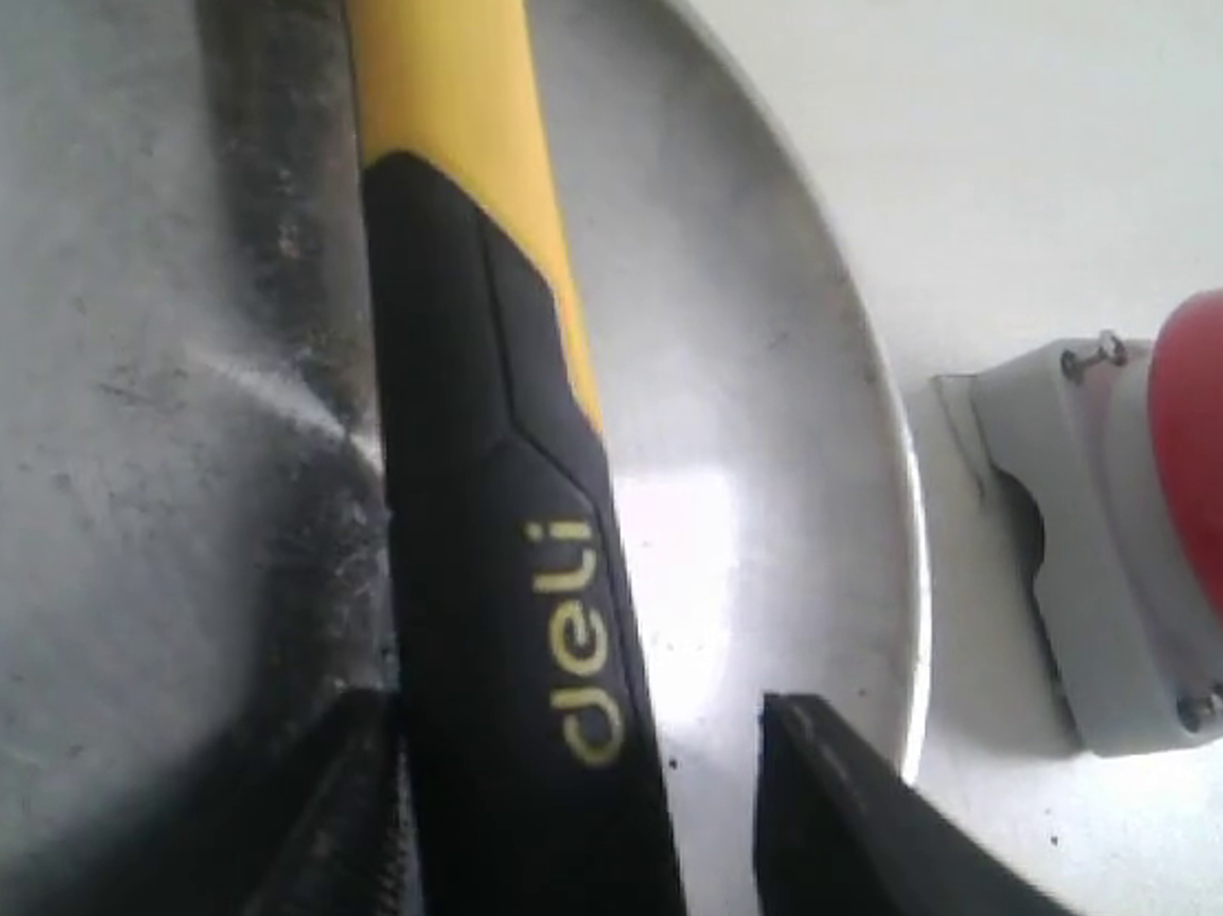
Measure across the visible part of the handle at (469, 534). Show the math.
Physical size ≈ 2.6 cm
Edge pixels: (391, 546), (614, 514)
Apparent size = √((614 - 391)² + (546 - 514)²) = 225 px
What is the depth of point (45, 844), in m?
0.116
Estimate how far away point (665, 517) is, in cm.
17.8
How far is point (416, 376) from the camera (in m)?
0.123
